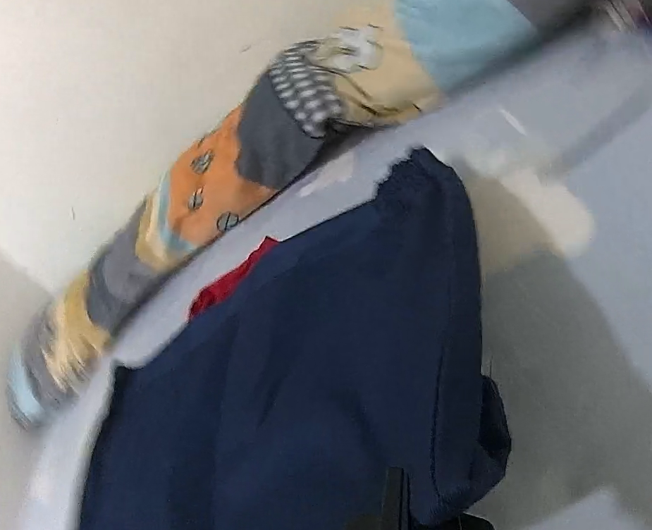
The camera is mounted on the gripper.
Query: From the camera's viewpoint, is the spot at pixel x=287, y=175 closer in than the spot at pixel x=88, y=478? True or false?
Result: false
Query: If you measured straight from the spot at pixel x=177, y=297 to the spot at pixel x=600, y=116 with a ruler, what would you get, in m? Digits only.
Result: 0.622
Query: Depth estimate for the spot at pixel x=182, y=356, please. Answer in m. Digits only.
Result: 0.456
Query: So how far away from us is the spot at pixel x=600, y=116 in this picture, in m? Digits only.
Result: 0.287
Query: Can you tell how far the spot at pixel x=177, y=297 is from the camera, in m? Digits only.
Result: 0.680
